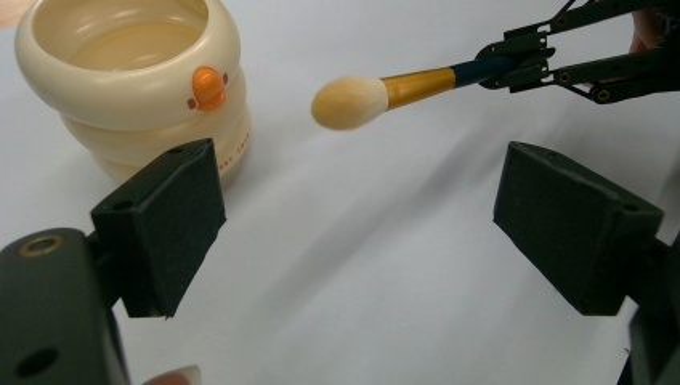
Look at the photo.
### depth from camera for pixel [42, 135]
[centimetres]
Somewhere near 24.3 cm.

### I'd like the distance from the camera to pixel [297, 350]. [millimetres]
It's 196 mm away.

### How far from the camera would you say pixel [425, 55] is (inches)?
About 13.2 in from the camera.

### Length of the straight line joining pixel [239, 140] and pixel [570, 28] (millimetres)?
My estimate is 206 mm.

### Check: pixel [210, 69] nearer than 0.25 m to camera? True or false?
True

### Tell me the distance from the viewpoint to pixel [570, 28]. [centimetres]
About 19.3 cm.

